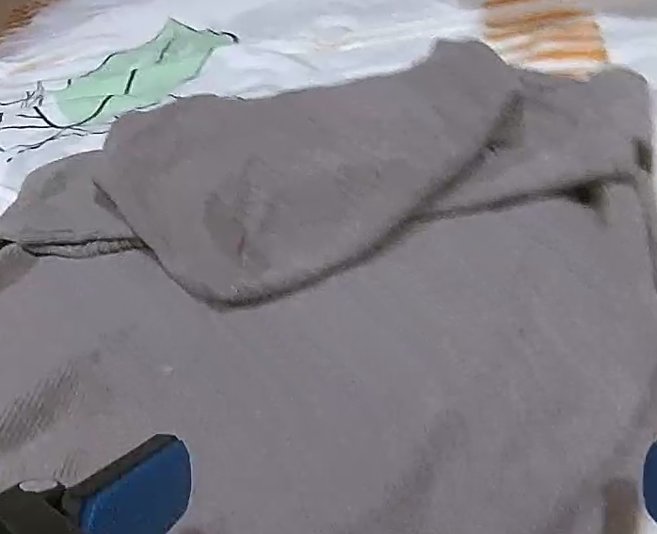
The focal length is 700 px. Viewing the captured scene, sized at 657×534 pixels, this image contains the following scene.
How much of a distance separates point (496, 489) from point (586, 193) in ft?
0.629

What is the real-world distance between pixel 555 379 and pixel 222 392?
13.3 cm

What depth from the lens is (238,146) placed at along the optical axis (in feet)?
1.371

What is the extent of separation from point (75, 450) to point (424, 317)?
0.513 ft

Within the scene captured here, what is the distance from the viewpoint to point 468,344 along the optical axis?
262mm

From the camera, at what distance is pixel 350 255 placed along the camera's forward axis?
13.29 inches

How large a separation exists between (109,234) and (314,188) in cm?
13.8

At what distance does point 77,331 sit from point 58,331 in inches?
0.53

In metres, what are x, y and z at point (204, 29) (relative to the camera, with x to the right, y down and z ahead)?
(-0.148, -0.274, 0.779)

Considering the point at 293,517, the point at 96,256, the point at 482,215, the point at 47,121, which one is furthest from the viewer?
the point at 47,121

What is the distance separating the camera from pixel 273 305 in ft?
1.072

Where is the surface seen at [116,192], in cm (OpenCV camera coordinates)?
(-13.2, -4.6, 42.2)

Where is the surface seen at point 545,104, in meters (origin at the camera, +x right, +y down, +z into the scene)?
(0.133, -0.103, 0.417)

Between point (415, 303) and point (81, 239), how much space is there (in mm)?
235

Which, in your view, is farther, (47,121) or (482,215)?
(47,121)

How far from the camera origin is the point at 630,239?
0.964 ft

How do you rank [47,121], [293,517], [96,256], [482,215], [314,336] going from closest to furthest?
[293,517] → [314,336] → [482,215] → [96,256] → [47,121]

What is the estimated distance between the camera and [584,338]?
0.809 ft

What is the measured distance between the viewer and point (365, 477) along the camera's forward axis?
21.2cm

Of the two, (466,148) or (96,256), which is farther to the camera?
(96,256)

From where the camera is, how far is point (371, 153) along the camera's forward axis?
1.229ft

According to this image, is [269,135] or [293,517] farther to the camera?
[269,135]

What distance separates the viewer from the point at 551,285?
0.933 ft
